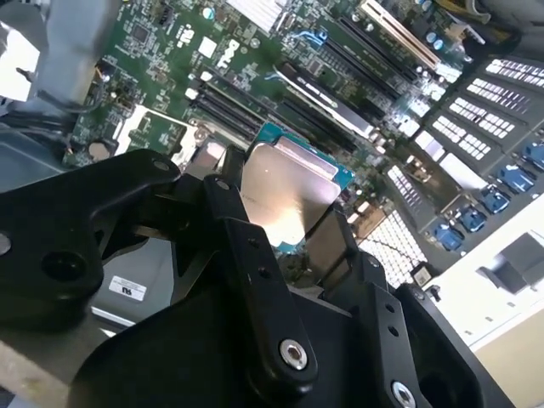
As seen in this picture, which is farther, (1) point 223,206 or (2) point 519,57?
(2) point 519,57

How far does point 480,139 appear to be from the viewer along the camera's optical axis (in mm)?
261

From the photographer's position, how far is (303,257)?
0.420 m

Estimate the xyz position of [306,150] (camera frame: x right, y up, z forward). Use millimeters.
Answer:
(14, 21, 136)

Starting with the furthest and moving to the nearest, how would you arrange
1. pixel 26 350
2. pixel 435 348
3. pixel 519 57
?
pixel 519 57 > pixel 435 348 > pixel 26 350

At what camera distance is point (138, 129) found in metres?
0.335

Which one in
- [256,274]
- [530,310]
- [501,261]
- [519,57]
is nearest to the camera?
[256,274]

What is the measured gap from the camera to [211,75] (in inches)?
11.49

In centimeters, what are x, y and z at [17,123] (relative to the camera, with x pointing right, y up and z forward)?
(-26.1, 8.2, 34.2)

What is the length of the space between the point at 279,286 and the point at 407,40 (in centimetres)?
28.0

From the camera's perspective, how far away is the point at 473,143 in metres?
0.265

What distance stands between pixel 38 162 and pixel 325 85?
0.299 metres

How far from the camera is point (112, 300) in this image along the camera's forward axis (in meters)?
0.279

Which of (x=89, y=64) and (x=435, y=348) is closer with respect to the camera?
(x=435, y=348)

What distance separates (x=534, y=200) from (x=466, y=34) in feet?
0.491

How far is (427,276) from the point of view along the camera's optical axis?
0.818ft

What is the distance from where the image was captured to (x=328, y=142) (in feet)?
1.119

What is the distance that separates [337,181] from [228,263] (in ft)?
0.247

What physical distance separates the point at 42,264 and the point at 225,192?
5.8 centimetres

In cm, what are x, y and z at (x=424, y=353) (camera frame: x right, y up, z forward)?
(4.5, -4.4, 9.9)

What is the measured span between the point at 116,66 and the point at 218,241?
0.933ft

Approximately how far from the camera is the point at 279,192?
0.139 meters
